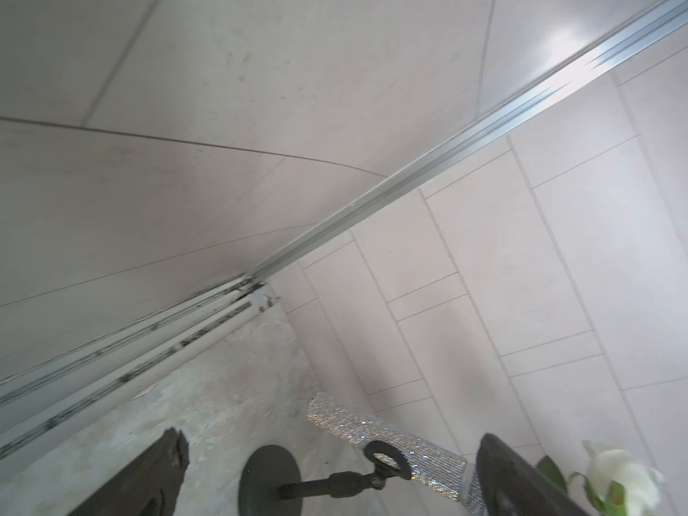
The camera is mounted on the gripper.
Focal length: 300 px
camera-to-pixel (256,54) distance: 4.0 inches
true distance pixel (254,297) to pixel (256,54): 18.6 inches
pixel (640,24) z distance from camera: 13.2 inches
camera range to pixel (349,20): 4.4 inches
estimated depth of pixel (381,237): 20.3 inches
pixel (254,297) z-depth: 21.1 inches
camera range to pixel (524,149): 16.5 inches
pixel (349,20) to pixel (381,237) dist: 16.2 inches
